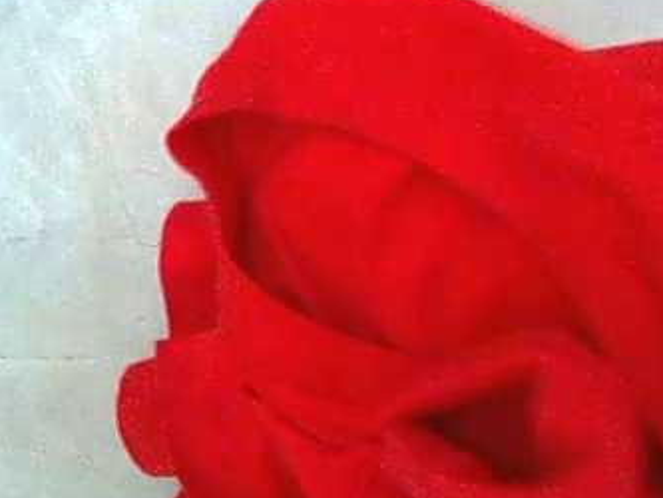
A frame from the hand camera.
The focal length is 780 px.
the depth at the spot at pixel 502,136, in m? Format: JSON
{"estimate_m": 0.210}
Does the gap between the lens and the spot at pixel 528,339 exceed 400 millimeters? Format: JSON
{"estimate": false}
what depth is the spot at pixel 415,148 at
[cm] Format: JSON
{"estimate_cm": 22.4}
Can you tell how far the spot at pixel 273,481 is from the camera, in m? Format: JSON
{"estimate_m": 0.247}
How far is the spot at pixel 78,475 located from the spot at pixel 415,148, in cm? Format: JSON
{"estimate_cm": 19.5}
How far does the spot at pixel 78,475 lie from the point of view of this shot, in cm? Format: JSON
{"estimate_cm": 31.3}
